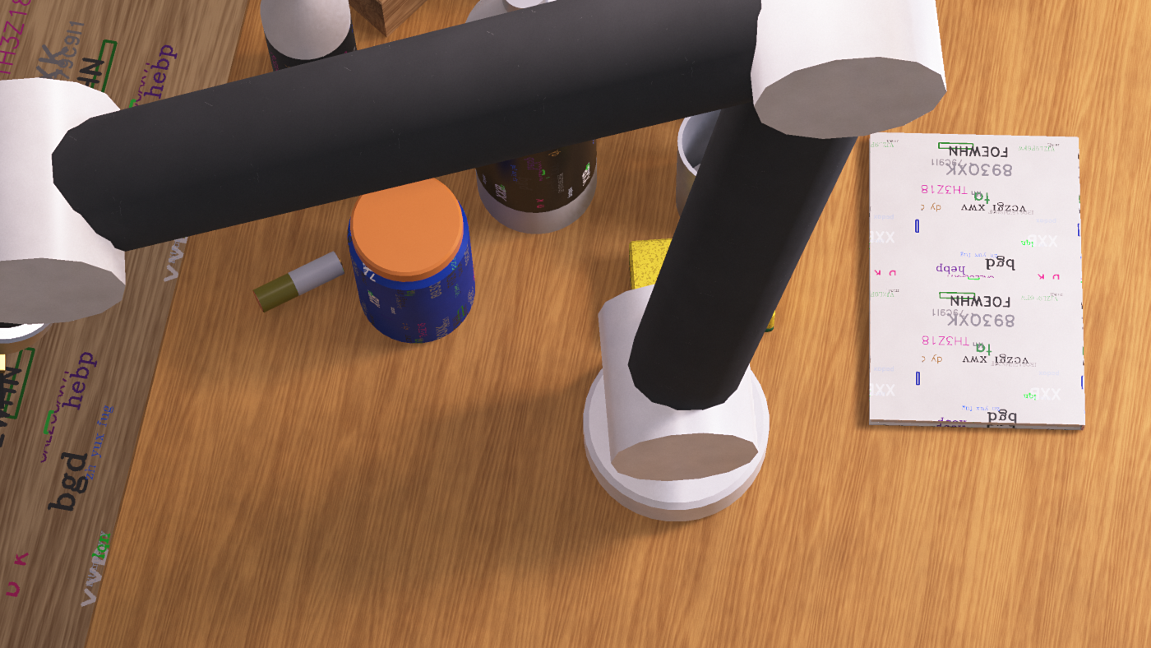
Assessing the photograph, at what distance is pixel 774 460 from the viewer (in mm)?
2361

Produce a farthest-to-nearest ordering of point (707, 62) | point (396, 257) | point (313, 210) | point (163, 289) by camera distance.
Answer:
point (163, 289)
point (313, 210)
point (396, 257)
point (707, 62)

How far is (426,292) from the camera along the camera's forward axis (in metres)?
2.301

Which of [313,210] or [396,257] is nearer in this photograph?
[396,257]

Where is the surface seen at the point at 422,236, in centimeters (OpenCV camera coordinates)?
(-10.5, -6.0, 228.4)

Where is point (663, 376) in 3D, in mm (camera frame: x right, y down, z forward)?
(57, 34, 2167)

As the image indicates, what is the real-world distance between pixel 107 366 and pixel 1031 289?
1018mm

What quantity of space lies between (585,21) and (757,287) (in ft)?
1.025

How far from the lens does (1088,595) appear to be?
2322mm

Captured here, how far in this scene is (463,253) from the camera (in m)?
2.300

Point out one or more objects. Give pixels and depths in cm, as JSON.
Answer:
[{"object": "book", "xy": [975, 281], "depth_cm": 239.3}]

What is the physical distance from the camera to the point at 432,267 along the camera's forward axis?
89.65 inches

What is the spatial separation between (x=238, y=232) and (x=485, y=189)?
0.612ft

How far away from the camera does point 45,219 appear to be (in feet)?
5.953

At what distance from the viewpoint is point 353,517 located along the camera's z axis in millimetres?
2350

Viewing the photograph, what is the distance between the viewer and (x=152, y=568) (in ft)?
7.675

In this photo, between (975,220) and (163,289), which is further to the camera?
(163,289)

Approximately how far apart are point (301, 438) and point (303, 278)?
117mm
